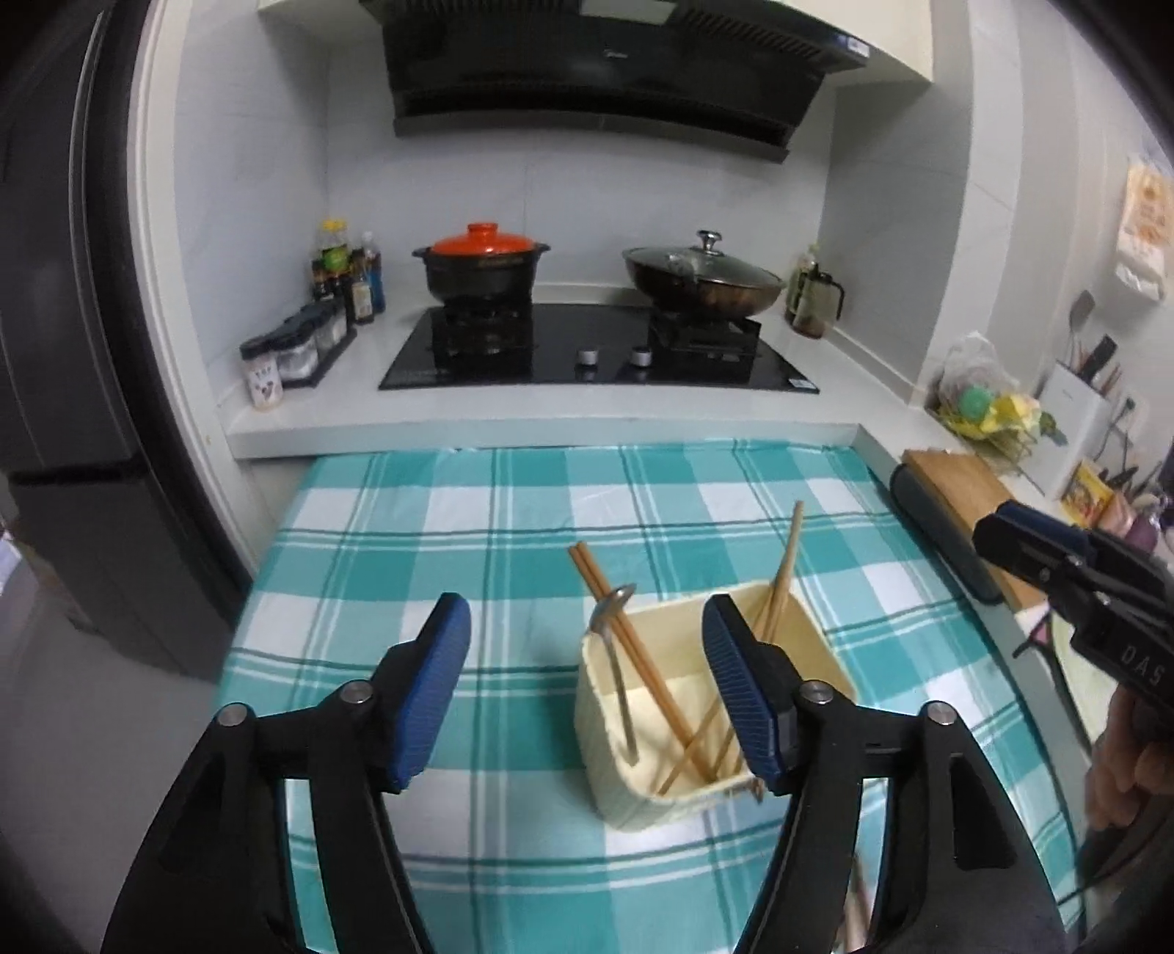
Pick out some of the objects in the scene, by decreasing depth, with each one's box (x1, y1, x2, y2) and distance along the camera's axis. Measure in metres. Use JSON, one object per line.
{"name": "sauce bottle", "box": [351, 249, 374, 324], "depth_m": 0.833}
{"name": "black gas stove", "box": [379, 304, 819, 394], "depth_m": 0.780}
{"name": "black pot with orange lid", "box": [413, 222, 550, 309], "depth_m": 0.664}
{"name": "white spice jar", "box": [239, 336, 283, 409], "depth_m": 0.545}
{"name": "wooden chopstick", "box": [657, 500, 803, 796], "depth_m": 0.290}
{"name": "cream plastic basket", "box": [575, 580, 856, 831], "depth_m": 0.202}

